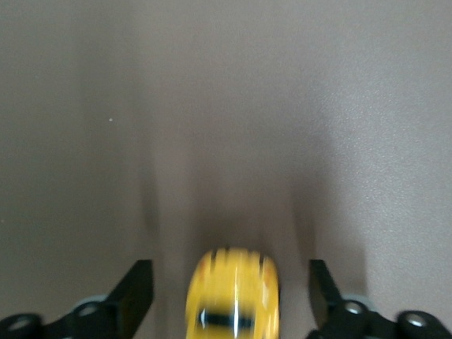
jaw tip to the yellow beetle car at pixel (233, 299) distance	2.8 cm
